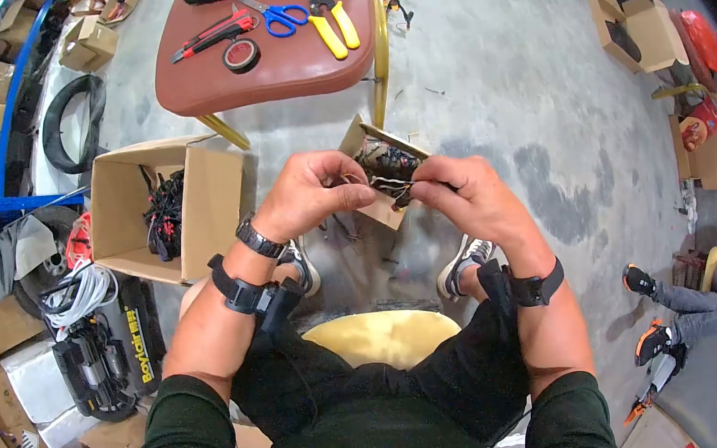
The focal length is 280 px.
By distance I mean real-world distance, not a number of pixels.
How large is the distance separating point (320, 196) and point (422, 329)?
38.1 centimetres

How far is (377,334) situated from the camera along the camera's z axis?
0.513 m

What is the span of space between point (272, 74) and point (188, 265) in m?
0.430

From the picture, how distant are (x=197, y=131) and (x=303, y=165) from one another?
0.783 m

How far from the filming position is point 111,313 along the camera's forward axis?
0.589m

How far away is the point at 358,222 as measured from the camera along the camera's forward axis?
2.626ft

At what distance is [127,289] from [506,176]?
1.242m

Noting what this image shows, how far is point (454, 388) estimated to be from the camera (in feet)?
1.242

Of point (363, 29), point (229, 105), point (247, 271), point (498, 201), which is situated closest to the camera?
point (498, 201)

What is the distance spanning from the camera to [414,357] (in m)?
0.490

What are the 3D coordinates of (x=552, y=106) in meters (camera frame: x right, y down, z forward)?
(0.676, -0.416, 0.738)

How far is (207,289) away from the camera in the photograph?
0.895 ft

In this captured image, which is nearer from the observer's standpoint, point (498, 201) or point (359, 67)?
point (498, 201)

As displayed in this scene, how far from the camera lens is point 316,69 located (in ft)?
1.100

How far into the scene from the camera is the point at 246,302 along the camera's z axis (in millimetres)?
277

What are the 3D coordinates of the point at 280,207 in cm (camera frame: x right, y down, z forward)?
(-7.5, -1.6, 26.6)

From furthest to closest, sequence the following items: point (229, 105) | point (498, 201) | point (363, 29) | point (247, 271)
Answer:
point (229, 105)
point (363, 29)
point (247, 271)
point (498, 201)

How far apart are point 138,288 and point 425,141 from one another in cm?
105.1

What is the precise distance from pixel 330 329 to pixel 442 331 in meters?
0.226

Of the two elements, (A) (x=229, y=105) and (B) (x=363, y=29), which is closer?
(B) (x=363, y=29)

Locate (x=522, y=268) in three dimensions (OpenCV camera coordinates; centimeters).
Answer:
(17.4, 4.4, 25.8)

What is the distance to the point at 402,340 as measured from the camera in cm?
50.6
